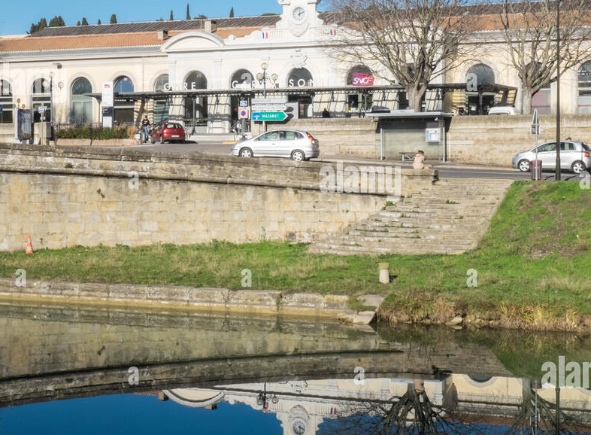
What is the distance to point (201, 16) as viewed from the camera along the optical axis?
71753mm

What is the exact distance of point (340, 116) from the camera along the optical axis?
5524 centimetres

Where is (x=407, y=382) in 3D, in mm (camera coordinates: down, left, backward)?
(2867, -1938, -15570)

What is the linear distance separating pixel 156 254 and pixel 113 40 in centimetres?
4085

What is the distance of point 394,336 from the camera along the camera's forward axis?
19308 mm

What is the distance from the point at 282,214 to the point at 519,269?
365 inches

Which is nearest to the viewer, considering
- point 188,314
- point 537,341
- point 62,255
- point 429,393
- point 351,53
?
point 429,393

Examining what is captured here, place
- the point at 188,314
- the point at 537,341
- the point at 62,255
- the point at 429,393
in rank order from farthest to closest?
the point at 62,255, the point at 188,314, the point at 537,341, the point at 429,393

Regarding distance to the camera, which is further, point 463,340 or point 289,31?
point 289,31

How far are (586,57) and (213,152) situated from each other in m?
22.5

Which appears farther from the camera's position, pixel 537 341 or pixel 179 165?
pixel 179 165

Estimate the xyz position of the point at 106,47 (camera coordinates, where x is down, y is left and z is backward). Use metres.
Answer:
(-12.01, 13.29, -64.69)

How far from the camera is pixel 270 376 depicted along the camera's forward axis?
16345mm

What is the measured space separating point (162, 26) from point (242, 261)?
48289 mm

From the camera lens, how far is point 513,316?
19524 mm

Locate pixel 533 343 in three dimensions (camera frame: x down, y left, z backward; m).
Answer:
(2.58, -4.87, -18.17)

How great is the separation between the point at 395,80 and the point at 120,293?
3229 cm

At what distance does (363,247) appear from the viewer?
2710 cm

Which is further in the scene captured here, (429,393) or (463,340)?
(463,340)

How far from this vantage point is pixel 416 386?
602 inches

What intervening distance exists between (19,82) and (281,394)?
185 feet

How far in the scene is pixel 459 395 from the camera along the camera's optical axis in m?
14.6

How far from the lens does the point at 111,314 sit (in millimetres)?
22986
